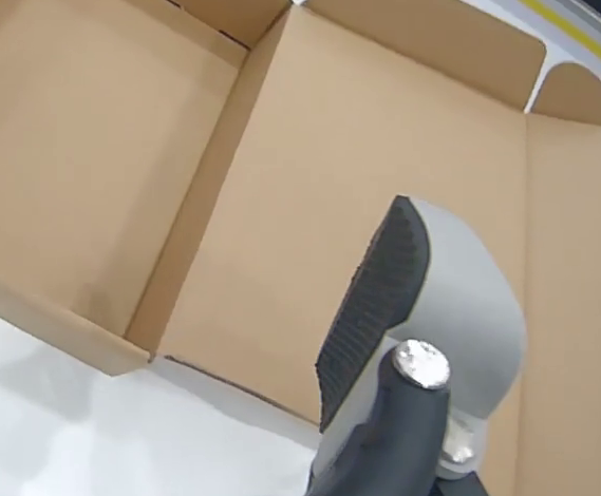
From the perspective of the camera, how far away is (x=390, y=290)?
96mm

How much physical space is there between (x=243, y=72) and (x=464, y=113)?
0.164 meters

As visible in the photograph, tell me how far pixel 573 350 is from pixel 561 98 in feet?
0.619

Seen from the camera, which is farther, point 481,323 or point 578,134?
point 578,134

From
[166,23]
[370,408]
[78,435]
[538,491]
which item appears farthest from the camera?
[166,23]

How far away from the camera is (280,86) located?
33.9 centimetres

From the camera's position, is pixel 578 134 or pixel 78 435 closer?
pixel 78 435

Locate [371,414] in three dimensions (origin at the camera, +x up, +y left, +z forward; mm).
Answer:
(-23, -9, 82)

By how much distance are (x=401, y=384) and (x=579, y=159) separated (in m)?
0.397

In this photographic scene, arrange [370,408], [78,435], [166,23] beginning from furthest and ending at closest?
[166,23] > [78,435] > [370,408]

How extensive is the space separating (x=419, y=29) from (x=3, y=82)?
30.5cm

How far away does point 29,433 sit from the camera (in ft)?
0.875

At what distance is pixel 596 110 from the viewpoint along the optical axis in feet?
1.435

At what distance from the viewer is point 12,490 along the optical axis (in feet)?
0.838

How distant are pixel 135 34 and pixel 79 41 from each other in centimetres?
4.6

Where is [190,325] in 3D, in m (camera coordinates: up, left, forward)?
(-0.041, 0.056, 0.260)

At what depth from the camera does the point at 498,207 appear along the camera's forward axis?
39.3 centimetres

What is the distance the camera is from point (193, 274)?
0.268 m

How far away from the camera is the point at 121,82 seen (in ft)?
1.147

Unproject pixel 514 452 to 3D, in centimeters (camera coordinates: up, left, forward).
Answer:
(-10.9, -11.0, 33.3)

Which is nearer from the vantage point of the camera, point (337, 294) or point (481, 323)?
point (481, 323)

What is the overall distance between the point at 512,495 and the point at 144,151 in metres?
0.287

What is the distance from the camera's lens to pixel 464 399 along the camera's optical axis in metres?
0.094
